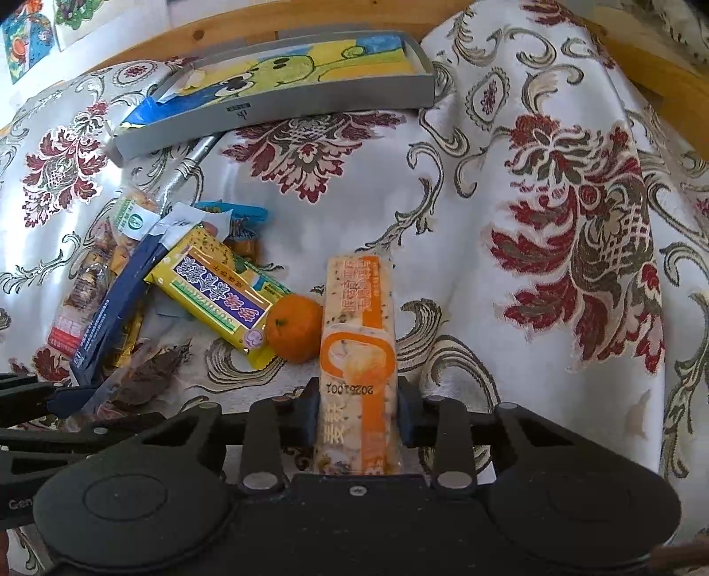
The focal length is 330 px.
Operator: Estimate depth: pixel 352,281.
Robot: 154 mm
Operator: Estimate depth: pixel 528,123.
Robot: 188 mm
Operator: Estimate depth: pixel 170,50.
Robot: 359 mm
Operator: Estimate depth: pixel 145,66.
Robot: 326 mm
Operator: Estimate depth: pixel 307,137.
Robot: 254 mm
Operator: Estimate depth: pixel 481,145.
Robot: 245 mm
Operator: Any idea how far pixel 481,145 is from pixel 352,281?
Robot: 188 mm
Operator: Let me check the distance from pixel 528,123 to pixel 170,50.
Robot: 551 mm
